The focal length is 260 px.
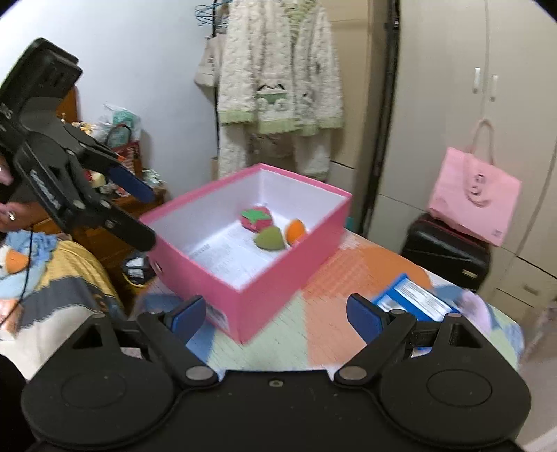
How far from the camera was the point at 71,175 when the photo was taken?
0.132 m

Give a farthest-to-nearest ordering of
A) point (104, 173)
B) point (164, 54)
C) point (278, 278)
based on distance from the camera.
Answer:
1. point (164, 54)
2. point (278, 278)
3. point (104, 173)

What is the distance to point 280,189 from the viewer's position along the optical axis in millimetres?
527

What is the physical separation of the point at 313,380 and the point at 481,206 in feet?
3.146

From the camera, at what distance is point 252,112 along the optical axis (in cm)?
82.1

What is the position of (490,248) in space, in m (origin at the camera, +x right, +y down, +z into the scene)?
(0.823, 0.030, 0.740)

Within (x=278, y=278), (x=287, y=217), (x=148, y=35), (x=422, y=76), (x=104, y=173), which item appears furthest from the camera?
(x=148, y=35)

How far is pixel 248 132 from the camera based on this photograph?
3.141ft

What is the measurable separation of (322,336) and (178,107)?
4.588 feet

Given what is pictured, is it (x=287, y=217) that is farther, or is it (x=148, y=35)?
(x=148, y=35)

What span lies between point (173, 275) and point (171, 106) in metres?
1.255

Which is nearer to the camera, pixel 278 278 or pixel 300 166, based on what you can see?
pixel 278 278

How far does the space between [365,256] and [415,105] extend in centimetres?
73.7

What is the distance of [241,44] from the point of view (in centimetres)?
69.4

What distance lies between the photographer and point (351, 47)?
0.909 m

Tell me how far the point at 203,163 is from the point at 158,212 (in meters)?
1.287

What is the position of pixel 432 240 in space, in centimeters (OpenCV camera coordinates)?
(55.5, -0.1, 79.4)

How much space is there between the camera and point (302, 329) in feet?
1.119

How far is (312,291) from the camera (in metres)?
0.400

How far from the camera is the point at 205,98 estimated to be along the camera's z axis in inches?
51.96

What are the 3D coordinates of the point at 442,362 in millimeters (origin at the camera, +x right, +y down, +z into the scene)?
(45, 33, 54)

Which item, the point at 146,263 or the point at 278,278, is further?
the point at 146,263

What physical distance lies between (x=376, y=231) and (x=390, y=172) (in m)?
0.297
